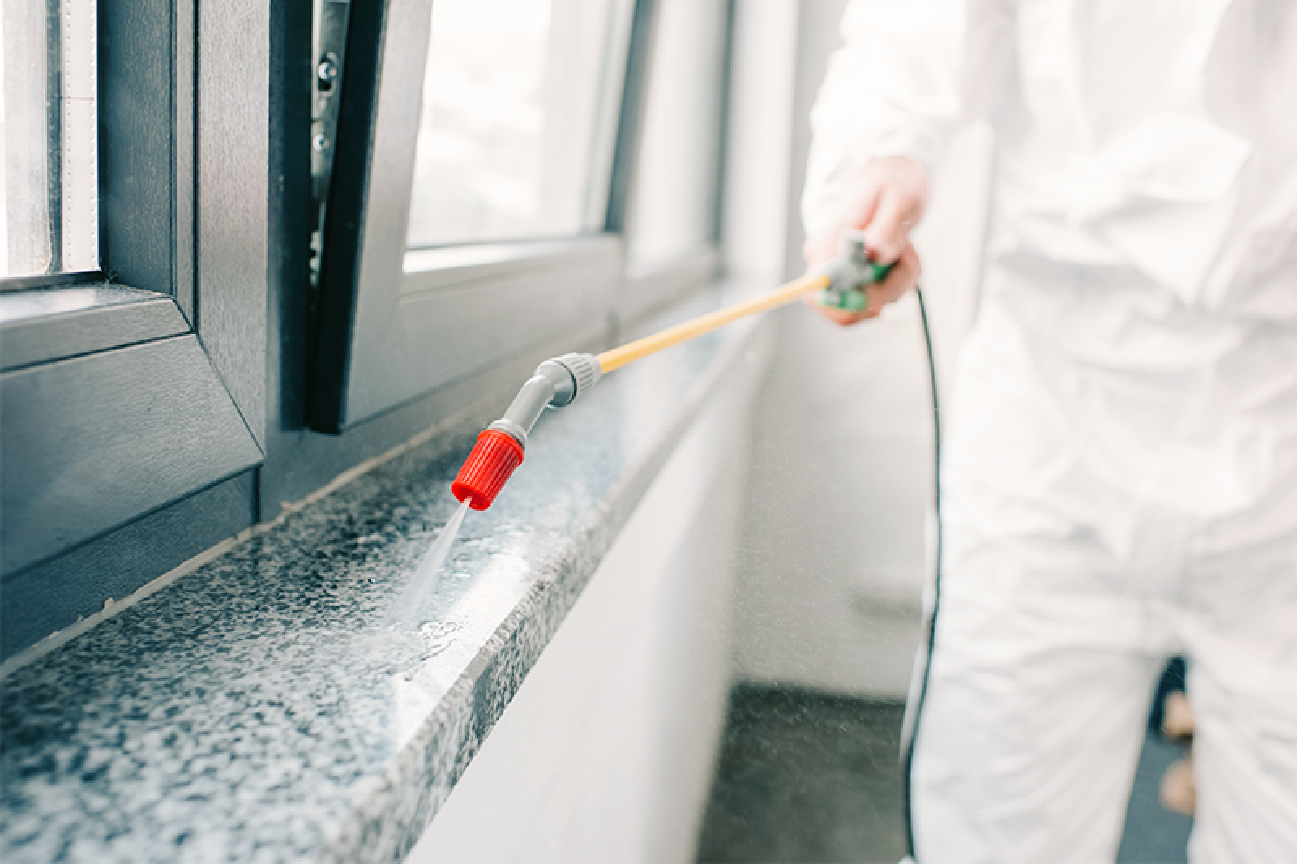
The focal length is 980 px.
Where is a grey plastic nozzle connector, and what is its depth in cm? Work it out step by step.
Location: (548, 393)
Opposite edges: (500, 430), (594, 357)
Size in the image = sqrt((594 - 500)^2 + (430 - 357)^2) = 119 px
True size: about 5.8 cm
Depth = focal length * true size / size in the image = 980 * 5.8 / 119 = 47.8 cm
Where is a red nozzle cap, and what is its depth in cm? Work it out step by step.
Location: (487, 469)
Opposite edges: (469, 506), (509, 435)
Size in the image = sqrt((509 - 469)^2 + (506 - 435)^2) = 81 px
True size: about 3.7 cm
Depth = focal length * true size / size in the image = 980 * 3.7 / 81 = 44.8 cm
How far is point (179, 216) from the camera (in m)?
0.458
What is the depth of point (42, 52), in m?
0.436
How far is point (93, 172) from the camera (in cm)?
45.3
